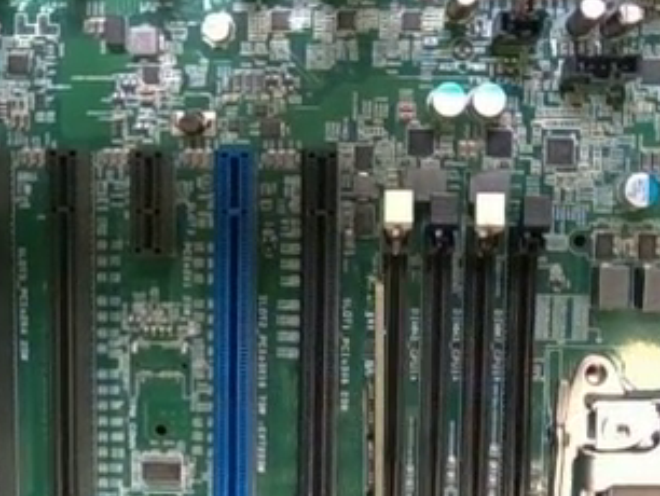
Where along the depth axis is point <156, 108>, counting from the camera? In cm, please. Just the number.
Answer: 21.2
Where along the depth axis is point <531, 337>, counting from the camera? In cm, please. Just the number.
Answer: 20.8
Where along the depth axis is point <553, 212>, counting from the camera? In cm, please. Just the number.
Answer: 21.0
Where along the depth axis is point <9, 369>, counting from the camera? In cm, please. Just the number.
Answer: 21.1
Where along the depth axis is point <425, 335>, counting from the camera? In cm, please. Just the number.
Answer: 21.0
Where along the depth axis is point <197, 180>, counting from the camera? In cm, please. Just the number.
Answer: 21.2
